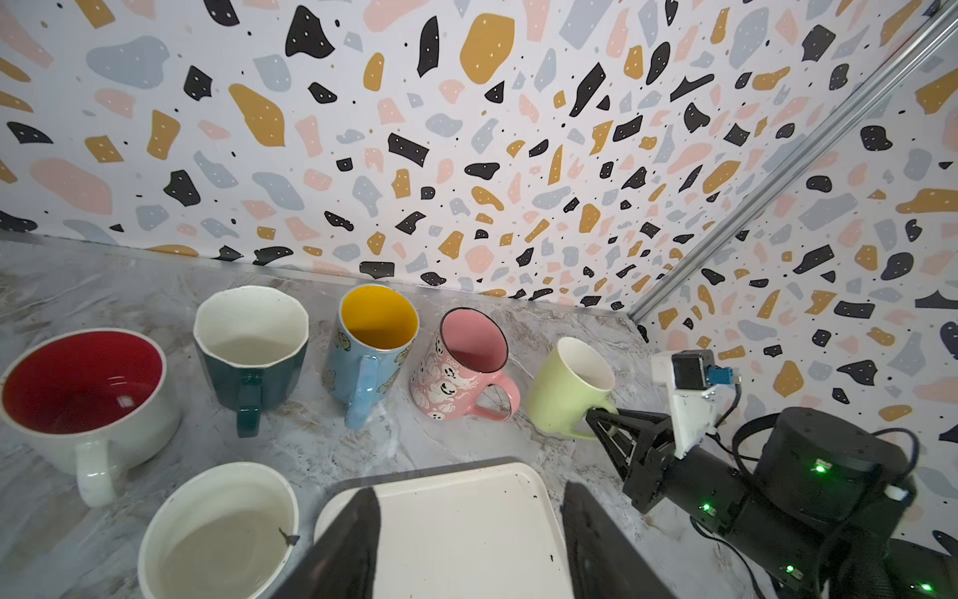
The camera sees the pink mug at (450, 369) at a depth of 0.363 meters.
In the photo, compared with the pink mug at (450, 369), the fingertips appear lower.
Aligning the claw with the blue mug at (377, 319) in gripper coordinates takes 0.107 meters left and 0.093 meters down.
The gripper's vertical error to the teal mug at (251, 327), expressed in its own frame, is 0.065 meters down.
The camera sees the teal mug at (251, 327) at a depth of 0.319 meters.
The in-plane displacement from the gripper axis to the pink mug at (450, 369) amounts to 0.020 meters left and 0.125 meters down.
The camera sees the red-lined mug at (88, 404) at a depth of 0.282 meters.
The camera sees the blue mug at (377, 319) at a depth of 0.392 meters.
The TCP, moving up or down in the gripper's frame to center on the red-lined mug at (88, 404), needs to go 0.101 meters down.
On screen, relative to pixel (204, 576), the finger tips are higher.
